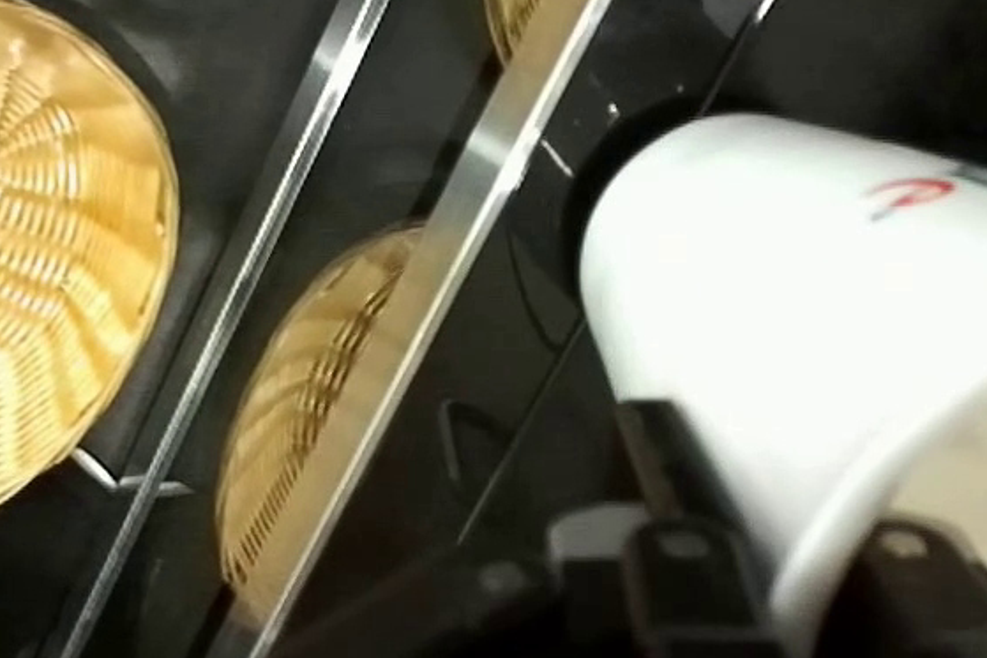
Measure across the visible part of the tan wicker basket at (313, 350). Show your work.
Physical span ≈ 15.3 cm
Opposite edges: (229, 582), (356, 247)
Span in pixels = √((356 − 229)² + (582 − 247)²) = 358 px
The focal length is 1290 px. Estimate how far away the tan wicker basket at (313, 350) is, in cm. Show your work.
Depth = focal length × physical span / span in pixels = 1290 × 15.3 / 358 = 55.1 cm
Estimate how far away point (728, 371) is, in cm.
16.3
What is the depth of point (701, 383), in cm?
16.9
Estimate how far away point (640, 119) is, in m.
0.25
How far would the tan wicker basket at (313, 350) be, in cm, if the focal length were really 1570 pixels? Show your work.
Depth = focal length × physical span / span in pixels = 1570 × 15.3 / 358 = 67.1 cm
